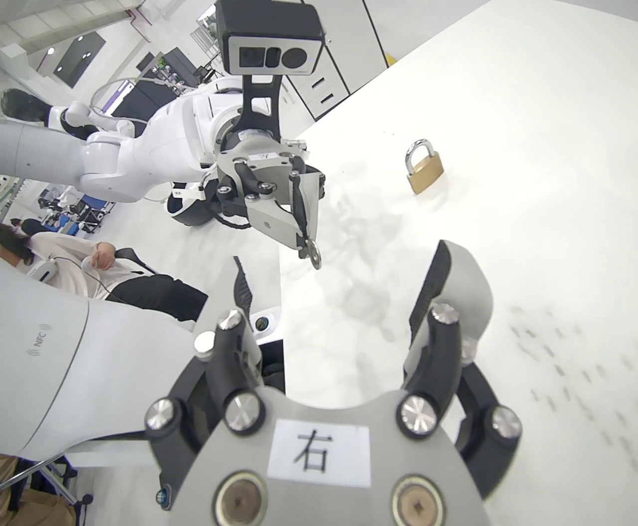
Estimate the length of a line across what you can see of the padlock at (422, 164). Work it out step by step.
True span ≈ 4.1 cm
Opposite edges: (407, 171), (439, 157)
Apparent span = sqrt((439 - 407)^2 + (171 - 157)^2) = 35 px
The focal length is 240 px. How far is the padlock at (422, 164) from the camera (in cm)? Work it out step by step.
Distance = focal length * true span / apparent span = 240 * 4.1 / 35 = 28.1 cm
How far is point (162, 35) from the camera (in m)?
4.293
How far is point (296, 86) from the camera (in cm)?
192.4
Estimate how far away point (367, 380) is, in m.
0.229
